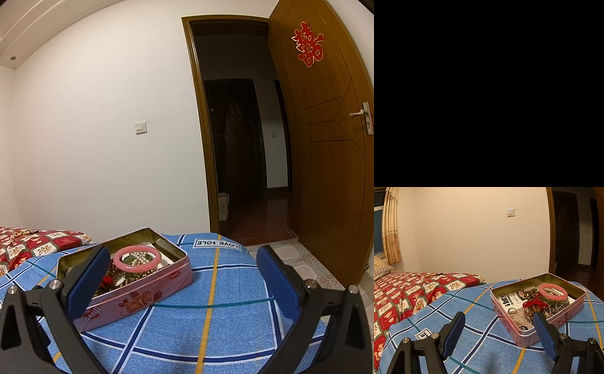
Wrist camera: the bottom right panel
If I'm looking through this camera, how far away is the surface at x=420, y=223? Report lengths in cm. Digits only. 160.4
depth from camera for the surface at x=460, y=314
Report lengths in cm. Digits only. 10.6
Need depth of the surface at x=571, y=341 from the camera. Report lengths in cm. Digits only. 5.6
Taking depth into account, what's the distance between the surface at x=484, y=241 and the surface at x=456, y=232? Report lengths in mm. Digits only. 458
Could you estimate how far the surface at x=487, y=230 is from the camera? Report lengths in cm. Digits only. 126.5
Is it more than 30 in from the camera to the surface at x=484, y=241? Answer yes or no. yes
